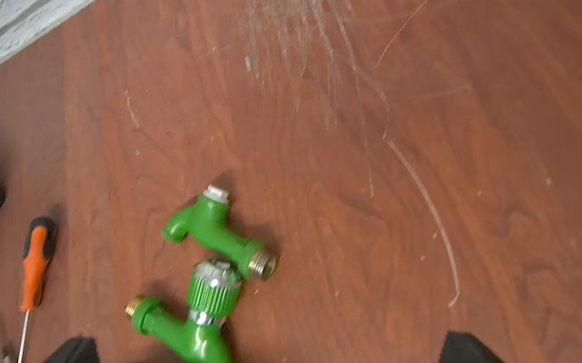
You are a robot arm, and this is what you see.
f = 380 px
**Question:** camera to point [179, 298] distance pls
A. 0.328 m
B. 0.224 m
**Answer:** A.

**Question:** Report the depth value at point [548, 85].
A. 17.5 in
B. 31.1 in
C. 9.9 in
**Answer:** C.

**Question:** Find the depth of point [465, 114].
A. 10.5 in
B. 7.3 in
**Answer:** A.

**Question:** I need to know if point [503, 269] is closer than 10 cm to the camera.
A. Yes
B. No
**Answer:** B.

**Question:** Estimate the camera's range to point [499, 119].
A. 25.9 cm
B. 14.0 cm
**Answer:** A.

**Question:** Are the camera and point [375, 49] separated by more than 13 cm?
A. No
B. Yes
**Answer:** B.

